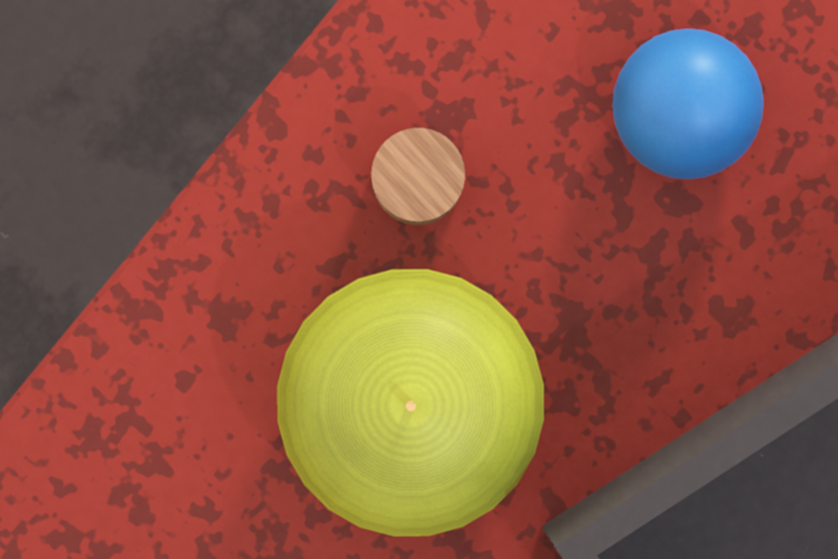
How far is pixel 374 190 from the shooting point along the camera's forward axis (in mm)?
791

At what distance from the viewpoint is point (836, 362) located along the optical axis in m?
0.72

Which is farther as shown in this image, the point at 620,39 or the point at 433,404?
the point at 620,39

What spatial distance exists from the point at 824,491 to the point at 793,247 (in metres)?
0.07

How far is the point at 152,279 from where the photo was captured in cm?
79.3

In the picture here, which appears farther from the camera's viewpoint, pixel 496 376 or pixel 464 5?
pixel 464 5

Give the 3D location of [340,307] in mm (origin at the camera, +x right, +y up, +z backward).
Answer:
(-21, -8, -740)

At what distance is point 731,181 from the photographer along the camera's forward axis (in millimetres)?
794

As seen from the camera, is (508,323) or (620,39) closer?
(508,323)

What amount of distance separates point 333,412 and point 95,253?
0.79 meters

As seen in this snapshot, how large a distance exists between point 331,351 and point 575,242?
0.321ft

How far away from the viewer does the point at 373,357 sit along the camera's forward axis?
0.73 metres

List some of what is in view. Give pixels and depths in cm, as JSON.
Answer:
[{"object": "ball", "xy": [688, 104], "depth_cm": 75.2}]

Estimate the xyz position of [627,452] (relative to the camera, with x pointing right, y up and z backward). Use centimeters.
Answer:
(6.1, -5.1, -79.3)

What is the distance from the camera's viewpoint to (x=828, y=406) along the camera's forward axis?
790mm

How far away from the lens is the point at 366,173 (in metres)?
0.79

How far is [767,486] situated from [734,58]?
127mm

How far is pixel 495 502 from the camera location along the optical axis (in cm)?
74.9
